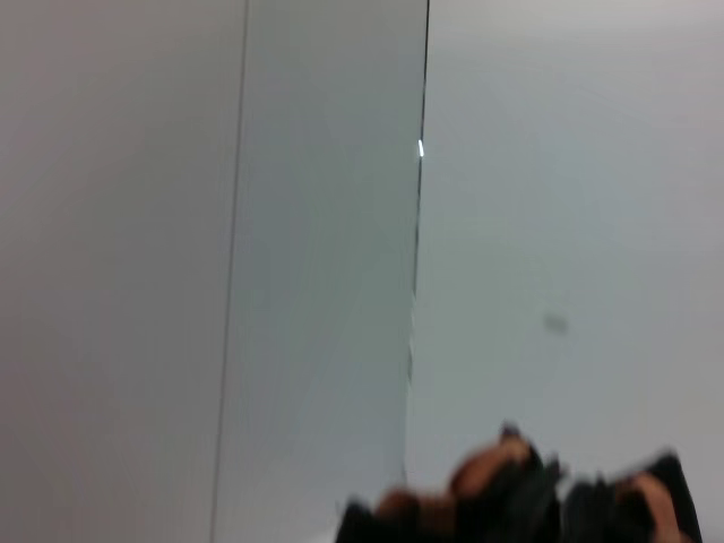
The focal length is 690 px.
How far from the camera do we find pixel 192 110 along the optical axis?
0.60m

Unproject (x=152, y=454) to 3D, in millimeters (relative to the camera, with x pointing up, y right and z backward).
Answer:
(-146, -164, -562)

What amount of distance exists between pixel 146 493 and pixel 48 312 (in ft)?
0.57

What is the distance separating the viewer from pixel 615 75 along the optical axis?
2.931 ft

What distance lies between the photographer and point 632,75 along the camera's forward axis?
884mm

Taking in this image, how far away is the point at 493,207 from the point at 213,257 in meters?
0.47

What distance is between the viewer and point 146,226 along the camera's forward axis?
21.83 inches

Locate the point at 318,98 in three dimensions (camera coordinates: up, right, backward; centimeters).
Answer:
(19.6, -4.0, -77.1)

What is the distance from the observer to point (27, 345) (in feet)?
1.52

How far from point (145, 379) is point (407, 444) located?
51.4cm

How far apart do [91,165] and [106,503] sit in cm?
25.3

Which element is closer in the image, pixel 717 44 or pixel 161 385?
pixel 161 385

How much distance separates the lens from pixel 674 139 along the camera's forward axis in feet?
2.81

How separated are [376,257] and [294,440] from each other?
26.9 cm

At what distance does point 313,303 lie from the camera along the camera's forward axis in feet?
2.51

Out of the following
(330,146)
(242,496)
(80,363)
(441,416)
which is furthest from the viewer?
(441,416)

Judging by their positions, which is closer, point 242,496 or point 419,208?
point 242,496

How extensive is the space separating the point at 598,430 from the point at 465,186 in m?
0.37

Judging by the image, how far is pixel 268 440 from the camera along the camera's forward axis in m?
0.70

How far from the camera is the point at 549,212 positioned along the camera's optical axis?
919 mm

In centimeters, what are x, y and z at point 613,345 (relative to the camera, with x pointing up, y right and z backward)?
(-8.9, 32.5, -87.2)

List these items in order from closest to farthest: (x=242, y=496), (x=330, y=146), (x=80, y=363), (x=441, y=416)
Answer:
(x=80, y=363), (x=242, y=496), (x=330, y=146), (x=441, y=416)

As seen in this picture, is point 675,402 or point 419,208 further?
point 419,208
